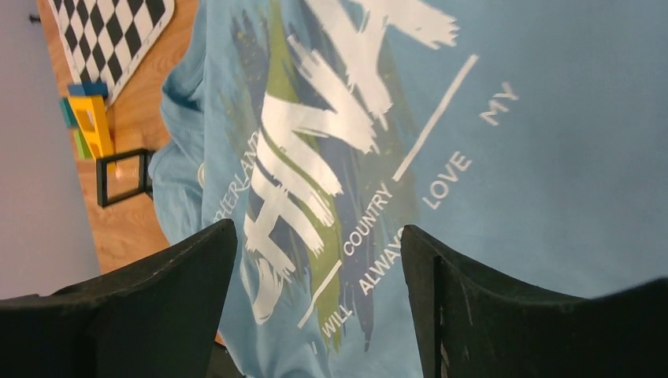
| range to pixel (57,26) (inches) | 23.2 |
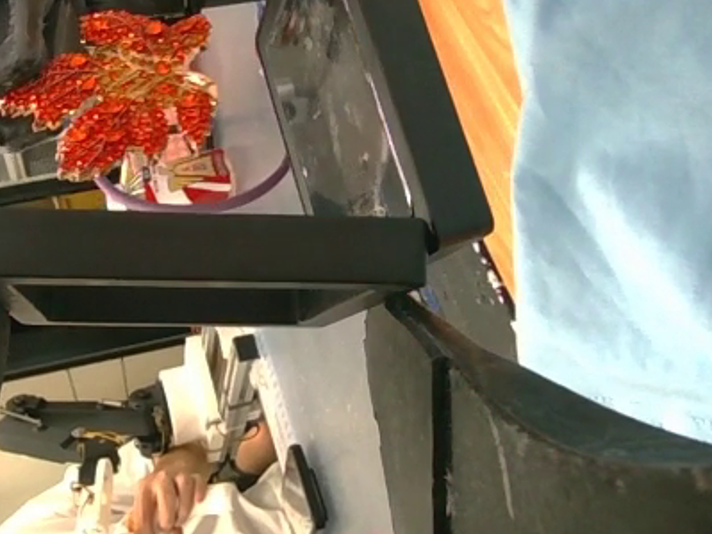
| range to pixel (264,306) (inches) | 5.7 |
